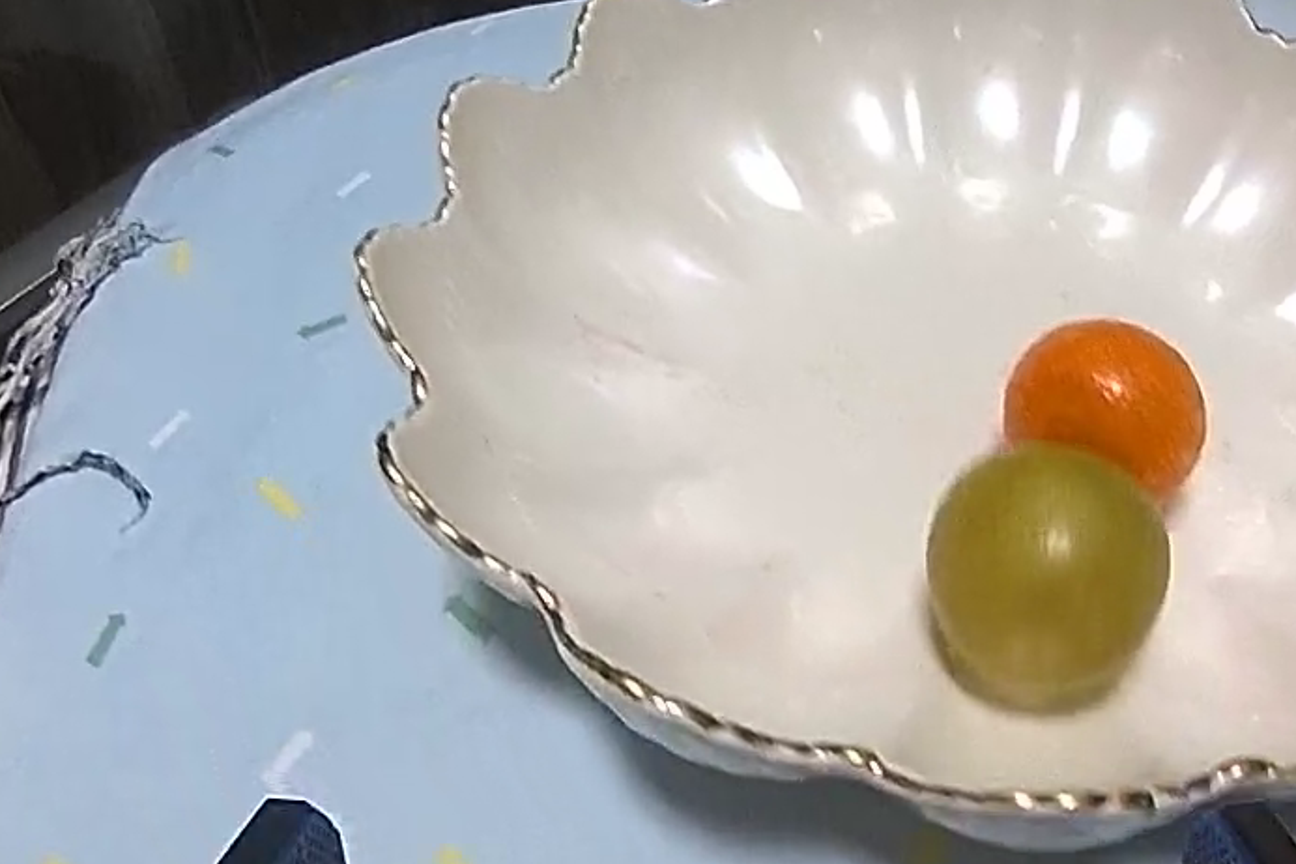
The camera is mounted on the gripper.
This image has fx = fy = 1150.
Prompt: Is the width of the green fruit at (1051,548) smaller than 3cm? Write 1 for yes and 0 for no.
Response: 0

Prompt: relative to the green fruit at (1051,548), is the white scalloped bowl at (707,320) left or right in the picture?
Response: Left.

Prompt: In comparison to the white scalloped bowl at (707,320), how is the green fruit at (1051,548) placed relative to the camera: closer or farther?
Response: Closer.

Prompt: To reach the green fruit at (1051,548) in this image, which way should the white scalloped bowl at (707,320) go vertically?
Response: Down.

